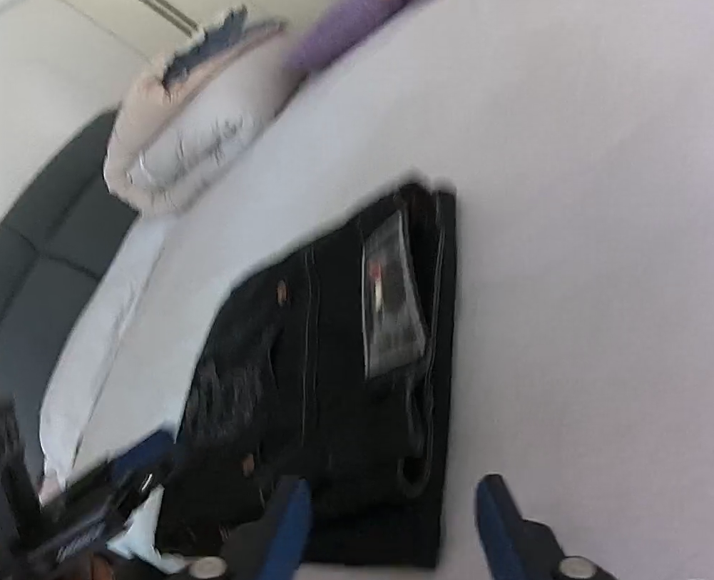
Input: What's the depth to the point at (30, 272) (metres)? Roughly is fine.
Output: 1.49
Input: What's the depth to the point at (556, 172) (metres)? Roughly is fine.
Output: 0.22
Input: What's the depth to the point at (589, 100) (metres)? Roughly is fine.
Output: 0.24
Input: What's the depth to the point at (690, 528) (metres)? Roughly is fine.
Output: 0.09
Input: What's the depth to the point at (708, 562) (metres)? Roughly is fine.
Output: 0.08
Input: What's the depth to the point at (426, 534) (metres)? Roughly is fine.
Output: 0.15
